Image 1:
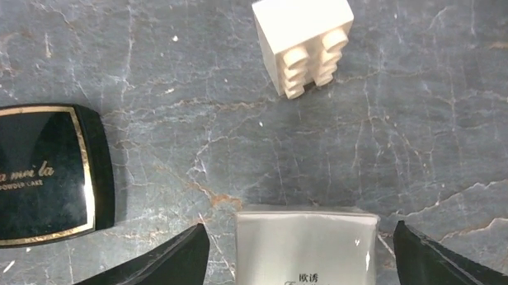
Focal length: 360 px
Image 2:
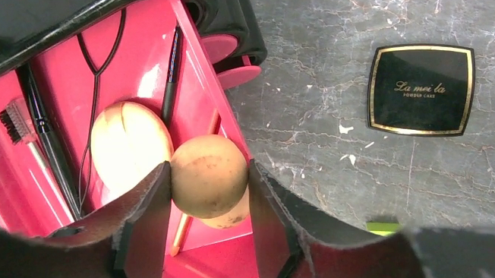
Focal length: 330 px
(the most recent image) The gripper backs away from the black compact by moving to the left.
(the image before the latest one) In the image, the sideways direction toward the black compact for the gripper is left.
